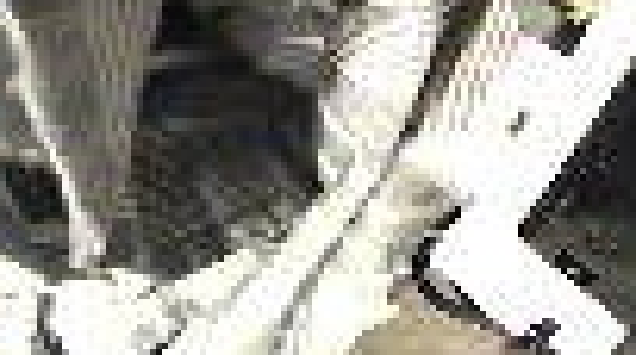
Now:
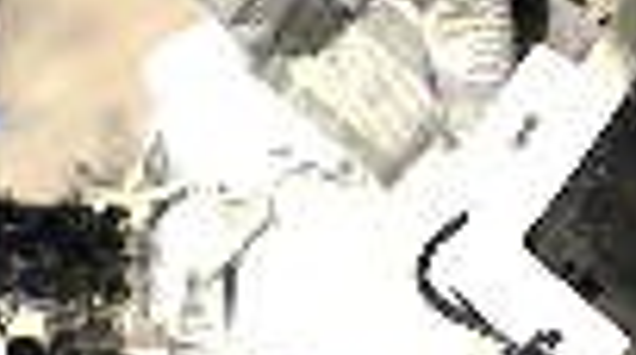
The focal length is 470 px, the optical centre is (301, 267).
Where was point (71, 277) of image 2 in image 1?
out of view
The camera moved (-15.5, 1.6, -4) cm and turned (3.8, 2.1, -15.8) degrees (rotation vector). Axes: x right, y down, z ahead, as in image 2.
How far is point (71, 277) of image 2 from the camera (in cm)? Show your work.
In image 1: out of view, so can't triangulate
Depth by eye ≈ 33.2 cm
